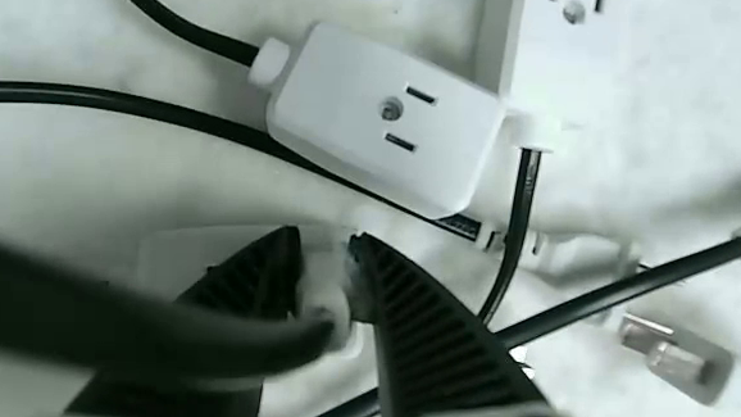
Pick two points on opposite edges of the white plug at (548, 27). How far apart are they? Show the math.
Actual size ≈ 3.1 cm
Edge pixels: (483, 16), (622, 40)
Size in pixels = sqrt((622 - 483)^2 + (40 - 16)^2) = 141 px
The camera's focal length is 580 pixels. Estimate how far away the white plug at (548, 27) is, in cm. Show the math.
Depth = focal length * actual size / size in pixels = 580 * 3.1 / 141 = 12.8 cm
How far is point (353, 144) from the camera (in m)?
0.119
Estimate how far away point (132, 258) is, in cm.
13.4
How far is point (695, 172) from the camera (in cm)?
14.7
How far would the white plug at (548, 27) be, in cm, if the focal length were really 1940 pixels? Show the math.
Depth = focal length * actual size / size in pixels = 1940 * 3.1 / 141 = 42.7 cm
